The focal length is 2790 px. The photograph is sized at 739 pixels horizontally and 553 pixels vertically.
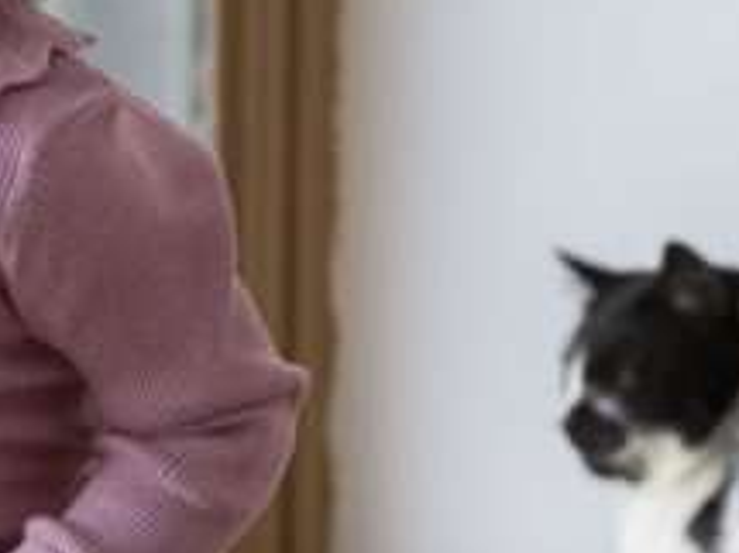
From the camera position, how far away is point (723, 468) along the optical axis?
1754 mm

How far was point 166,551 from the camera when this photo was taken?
1.08 meters

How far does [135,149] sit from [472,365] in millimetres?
871

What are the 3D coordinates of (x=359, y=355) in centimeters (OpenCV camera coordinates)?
(-1, 6, 203)

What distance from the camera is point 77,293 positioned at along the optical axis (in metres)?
1.11

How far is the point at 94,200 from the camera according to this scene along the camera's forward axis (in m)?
1.11

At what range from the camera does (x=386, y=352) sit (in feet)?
6.62

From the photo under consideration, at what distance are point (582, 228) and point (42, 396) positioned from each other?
85 cm

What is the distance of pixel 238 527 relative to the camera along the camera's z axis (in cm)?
112

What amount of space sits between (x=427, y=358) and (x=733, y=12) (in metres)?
0.33

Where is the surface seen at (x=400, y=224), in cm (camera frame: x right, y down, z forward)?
(2, -4, 201)

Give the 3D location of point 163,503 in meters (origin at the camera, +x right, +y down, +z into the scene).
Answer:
(-0.08, 0.09, 1.09)

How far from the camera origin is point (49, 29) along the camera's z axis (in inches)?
46.0

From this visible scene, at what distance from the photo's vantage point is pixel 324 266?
202 cm

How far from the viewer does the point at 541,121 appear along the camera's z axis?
197cm
